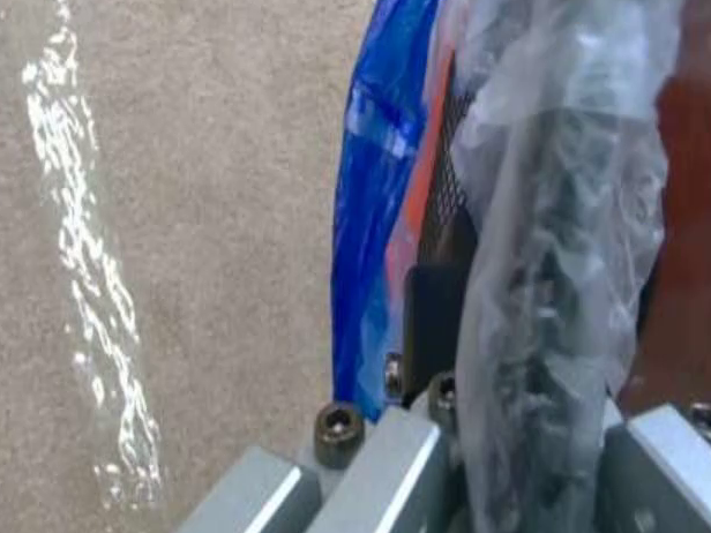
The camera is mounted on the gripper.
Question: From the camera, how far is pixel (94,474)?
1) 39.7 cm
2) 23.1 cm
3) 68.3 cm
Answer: 1)

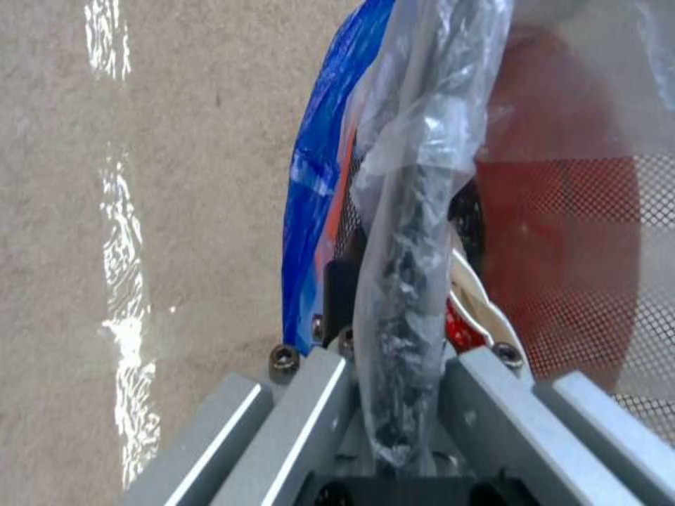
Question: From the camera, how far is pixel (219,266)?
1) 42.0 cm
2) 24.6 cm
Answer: 1)

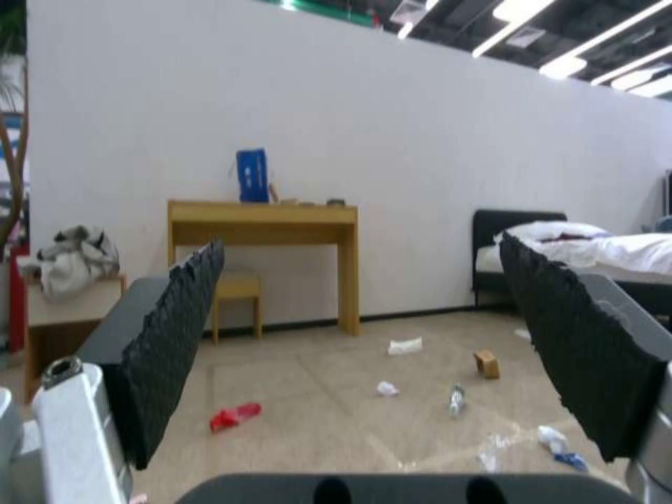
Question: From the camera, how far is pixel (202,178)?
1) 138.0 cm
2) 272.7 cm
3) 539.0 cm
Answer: 2)

